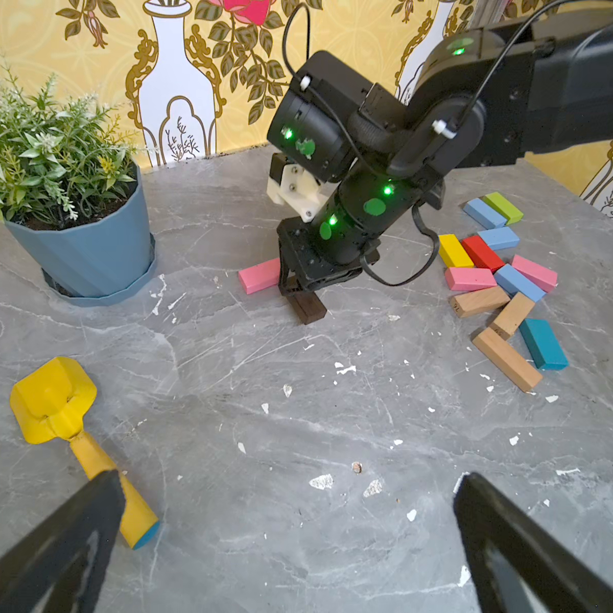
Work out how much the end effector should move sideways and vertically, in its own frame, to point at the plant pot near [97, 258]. left by 186 mm, then down by 37 mm
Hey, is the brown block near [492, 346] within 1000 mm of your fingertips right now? yes
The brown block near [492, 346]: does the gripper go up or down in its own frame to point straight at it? down
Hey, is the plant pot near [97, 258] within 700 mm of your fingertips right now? yes
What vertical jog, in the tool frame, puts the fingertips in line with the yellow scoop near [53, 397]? down by 136 mm
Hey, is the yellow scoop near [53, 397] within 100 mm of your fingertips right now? no
